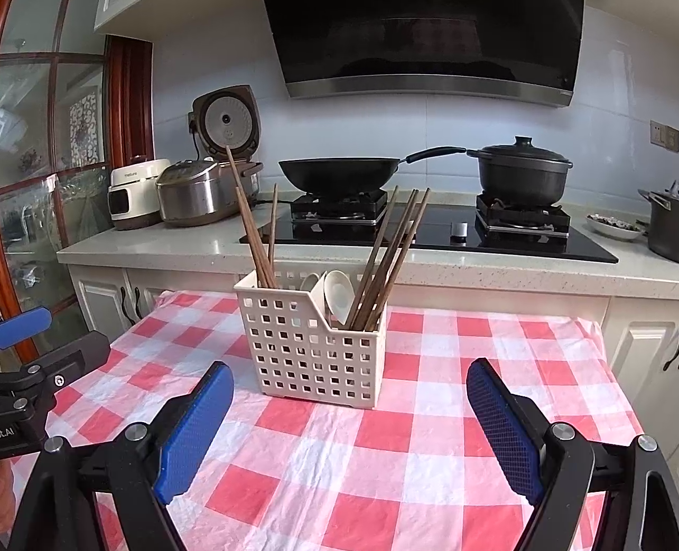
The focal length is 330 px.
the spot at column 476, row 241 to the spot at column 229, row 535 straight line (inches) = 24
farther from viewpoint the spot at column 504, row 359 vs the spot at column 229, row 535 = spot at column 504, row 359
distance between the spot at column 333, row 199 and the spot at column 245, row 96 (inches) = 21
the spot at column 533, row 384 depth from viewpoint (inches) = 14
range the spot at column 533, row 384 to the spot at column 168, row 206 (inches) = 38
